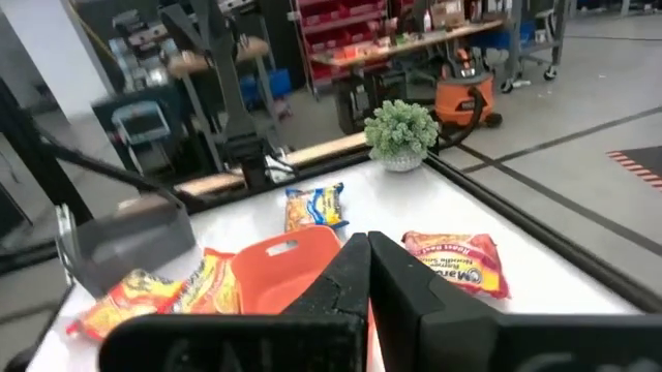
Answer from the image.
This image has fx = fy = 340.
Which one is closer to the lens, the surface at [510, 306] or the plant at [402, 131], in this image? The surface at [510, 306].
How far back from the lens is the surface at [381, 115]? ~0.67 m.
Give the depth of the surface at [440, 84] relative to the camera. ~2.75 m.
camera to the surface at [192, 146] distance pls ~2.89 m.
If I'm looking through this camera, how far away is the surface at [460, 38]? ~3.29 m.
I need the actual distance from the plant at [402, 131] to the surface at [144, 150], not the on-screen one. ~2.44 m.
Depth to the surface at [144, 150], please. ~2.50 m.
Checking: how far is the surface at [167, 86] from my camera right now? ~2.40 m.
